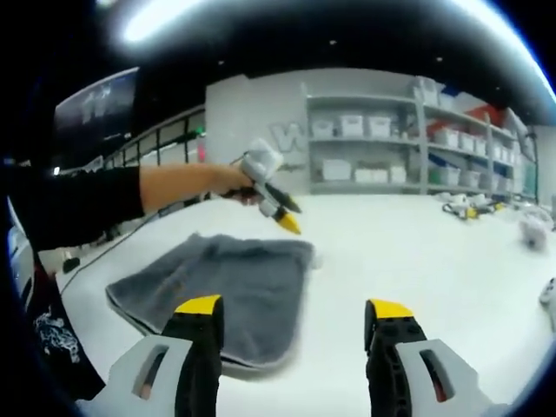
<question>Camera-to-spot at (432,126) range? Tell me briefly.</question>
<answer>The depth is 2.023 m.</answer>
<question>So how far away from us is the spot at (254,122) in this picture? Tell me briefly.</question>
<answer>The depth is 2.649 m.</answer>
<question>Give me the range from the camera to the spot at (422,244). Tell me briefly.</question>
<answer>That's 0.378 m.</answer>
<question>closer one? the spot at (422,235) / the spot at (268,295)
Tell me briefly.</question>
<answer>That's the spot at (268,295).</answer>
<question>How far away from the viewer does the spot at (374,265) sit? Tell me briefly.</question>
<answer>Close to 0.329 m.</answer>
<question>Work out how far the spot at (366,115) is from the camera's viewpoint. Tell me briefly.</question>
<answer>Around 2.300 m.</answer>
